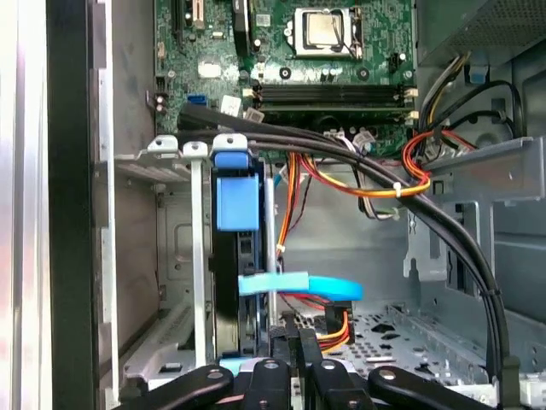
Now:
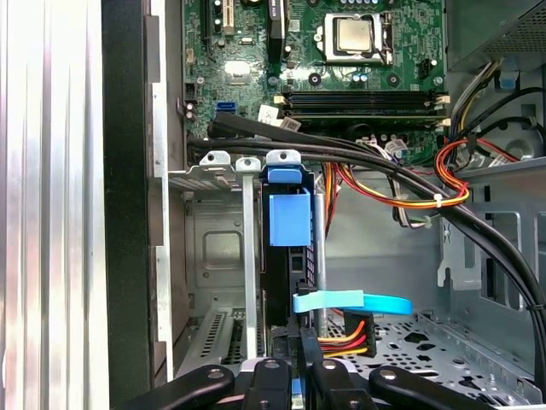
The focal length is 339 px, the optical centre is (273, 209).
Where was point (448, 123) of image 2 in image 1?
[416, 116]
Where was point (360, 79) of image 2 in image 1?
[329, 72]
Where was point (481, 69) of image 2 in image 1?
[450, 63]
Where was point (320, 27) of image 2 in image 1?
[290, 22]
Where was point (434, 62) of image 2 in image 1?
[403, 56]
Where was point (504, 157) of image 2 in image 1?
[469, 149]
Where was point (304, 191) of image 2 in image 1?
[254, 176]
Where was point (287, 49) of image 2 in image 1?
[257, 43]
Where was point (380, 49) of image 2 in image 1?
[349, 43]
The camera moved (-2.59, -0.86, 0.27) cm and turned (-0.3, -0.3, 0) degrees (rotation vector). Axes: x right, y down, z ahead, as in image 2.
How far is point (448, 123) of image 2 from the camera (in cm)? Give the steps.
Match in image 1: (416, 116)
Lens distortion: small
With the camera's turn undone = (416, 116) rotated by (0.3, 0.3, 0) degrees = (418, 114)
Disparity in x = 418 - 448 = -30 px
Pixels from centre = 418 - 273 = 145 px
Depth = (focal length * move right - pixels from centre * move ahead) / disparity = (339 * (-2.59) - 145 * 0.27) / (-30) = (-878.01 - 39.15) / (-30) = -917.16 / (-30) = 30.6 cm
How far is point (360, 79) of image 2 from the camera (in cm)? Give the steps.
Match in image 1: (329, 72)
Lens distortion: small
With the camera's turn undone = (329, 72) rotated by (0.3, 0.3, 0) degrees = (331, 70)
Disparity in x = 331 - 360 = -29 px
Pixels from centre = 331 - 273 = 58 px
Depth = (focal length * move right - pixels from centre * move ahead) / disparity = (339 * (-2.59) - 58 * 0.27) / (-29) = (-878.01 - 15.66) / (-29) = -893.67 / (-29) = 30.8 cm
